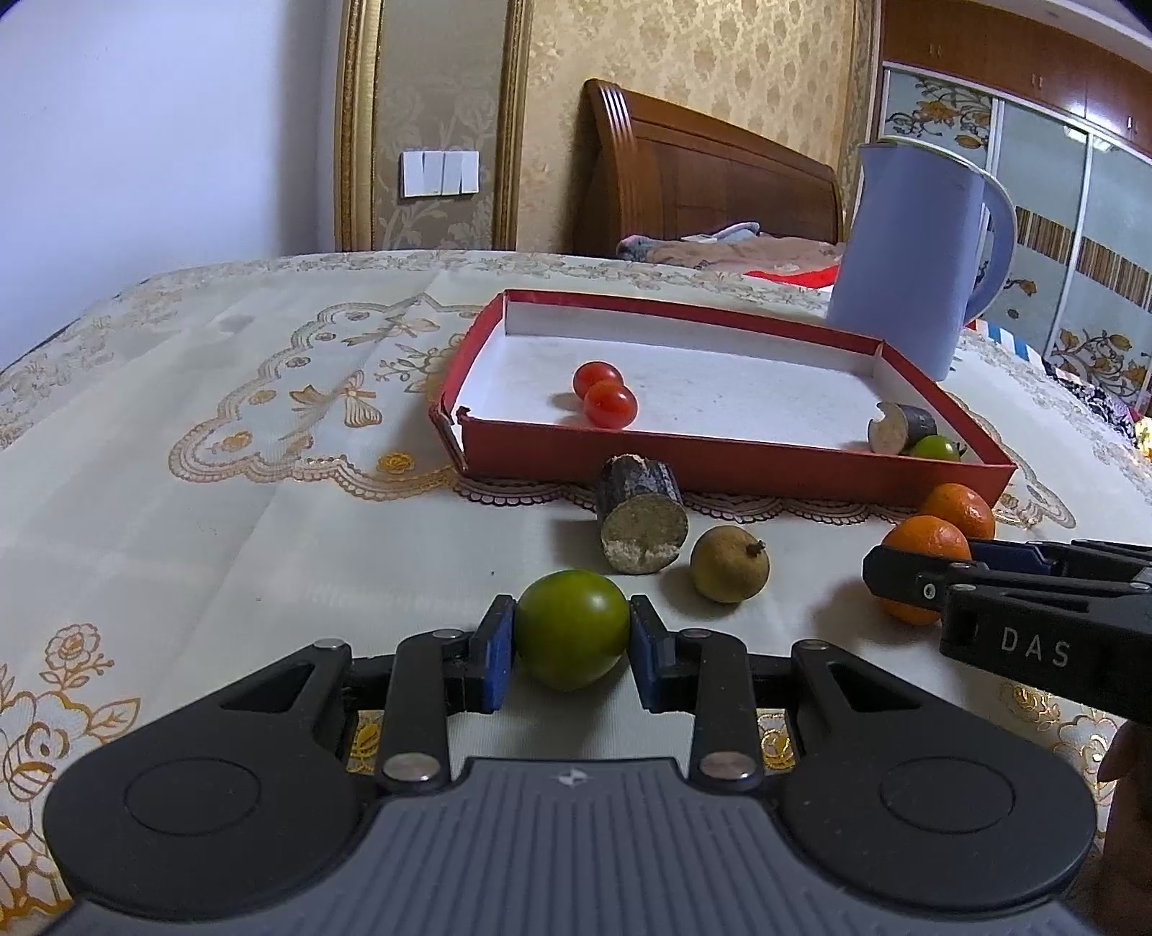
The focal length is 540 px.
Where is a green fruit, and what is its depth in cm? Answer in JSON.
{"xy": [574, 612], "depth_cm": 13.5}
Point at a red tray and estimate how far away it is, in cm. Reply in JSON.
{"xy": [749, 404], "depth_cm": 33.2}
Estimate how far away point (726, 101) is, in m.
1.46
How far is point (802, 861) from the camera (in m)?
0.04
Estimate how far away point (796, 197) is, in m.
1.86
